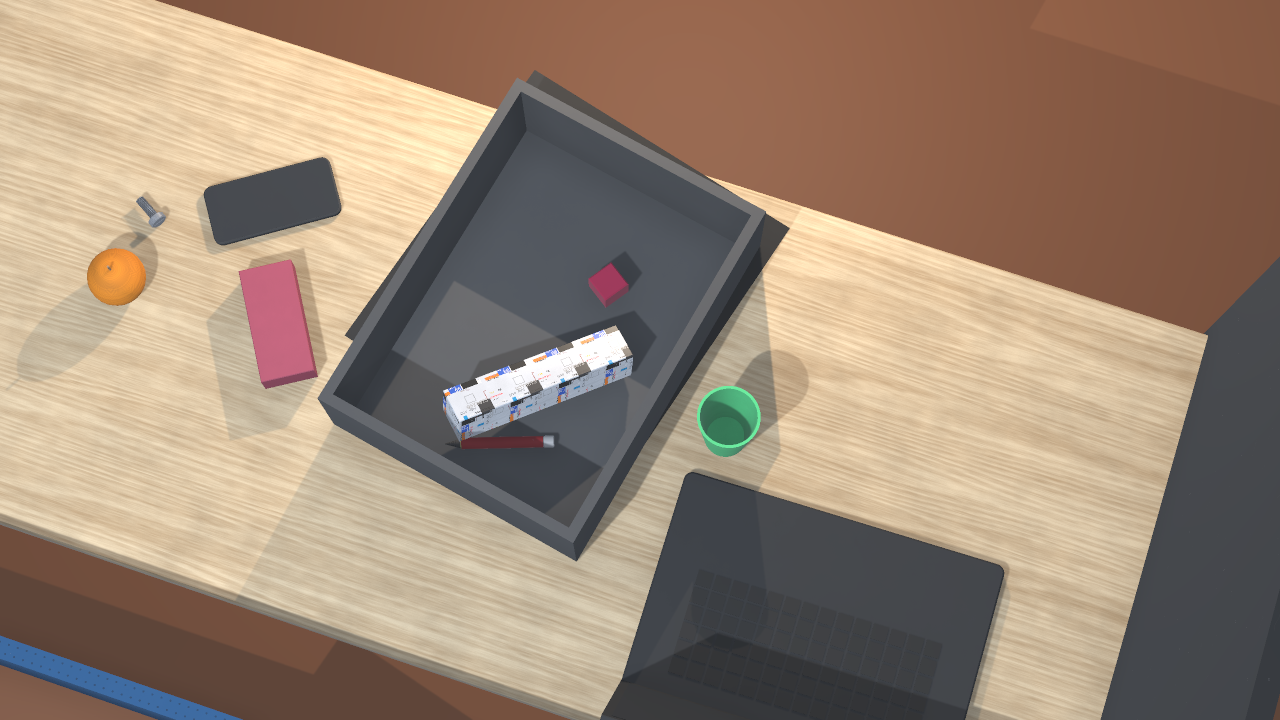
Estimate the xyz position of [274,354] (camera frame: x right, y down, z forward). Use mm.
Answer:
(-389, -6, 2269)

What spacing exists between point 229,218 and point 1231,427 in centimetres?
107.7

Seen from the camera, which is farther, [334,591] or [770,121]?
[770,121]

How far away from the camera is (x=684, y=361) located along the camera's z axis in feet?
7.29

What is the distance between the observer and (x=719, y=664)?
220.5cm

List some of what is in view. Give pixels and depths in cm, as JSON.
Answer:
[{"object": "box", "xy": [537, 382], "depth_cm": 222.1}, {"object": "phone", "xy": [272, 201], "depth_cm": 233.5}]

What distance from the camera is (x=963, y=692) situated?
7.214 ft

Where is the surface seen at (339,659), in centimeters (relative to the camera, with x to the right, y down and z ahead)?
(-39.8, 39.7, 282.8)

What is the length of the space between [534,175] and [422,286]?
182mm

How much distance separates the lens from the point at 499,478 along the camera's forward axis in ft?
7.43

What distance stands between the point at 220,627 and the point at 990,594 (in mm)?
1115

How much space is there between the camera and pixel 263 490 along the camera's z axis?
2264 millimetres

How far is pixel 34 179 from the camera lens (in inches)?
92.53

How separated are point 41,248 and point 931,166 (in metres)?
1.26

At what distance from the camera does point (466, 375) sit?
90.21 inches

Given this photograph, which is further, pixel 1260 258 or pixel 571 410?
pixel 1260 258

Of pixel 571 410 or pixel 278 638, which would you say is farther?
pixel 278 638

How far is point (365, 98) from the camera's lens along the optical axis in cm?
237.3
